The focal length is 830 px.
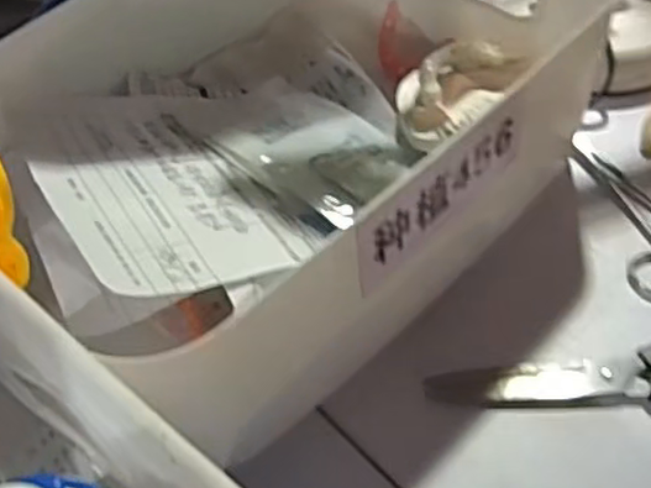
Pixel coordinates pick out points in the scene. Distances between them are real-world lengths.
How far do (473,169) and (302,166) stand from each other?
0.100 metres

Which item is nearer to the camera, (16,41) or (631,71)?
(16,41)

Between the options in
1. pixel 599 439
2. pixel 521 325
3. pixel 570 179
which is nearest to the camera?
pixel 599 439

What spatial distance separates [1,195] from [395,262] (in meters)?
0.148

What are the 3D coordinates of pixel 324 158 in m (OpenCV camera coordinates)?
(0.000, -0.043, 0.418)

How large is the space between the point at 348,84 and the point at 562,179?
13.0 centimetres

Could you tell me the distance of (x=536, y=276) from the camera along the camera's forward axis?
0.413 meters

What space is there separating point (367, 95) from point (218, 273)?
0.173m

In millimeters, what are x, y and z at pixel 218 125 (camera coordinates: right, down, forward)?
(-56, -62, 433)

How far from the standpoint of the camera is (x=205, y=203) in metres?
0.375

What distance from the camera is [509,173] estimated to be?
0.373 meters

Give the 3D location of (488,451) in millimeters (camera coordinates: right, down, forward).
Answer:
(70, 89, 361)

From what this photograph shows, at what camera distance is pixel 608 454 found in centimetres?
35.6

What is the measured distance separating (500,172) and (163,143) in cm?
16.4

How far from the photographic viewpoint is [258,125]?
1.421 ft

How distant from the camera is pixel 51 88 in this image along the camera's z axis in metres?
0.407

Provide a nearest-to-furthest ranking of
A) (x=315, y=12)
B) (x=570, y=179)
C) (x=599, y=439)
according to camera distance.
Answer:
(x=599, y=439), (x=570, y=179), (x=315, y=12)

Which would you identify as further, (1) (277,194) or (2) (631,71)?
(2) (631,71)

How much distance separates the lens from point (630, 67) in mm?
472

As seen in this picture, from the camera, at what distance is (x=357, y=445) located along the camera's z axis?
1.194 feet

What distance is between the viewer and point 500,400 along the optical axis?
375mm

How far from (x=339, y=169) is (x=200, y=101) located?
0.301 feet

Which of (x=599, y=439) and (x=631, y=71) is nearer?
(x=599, y=439)
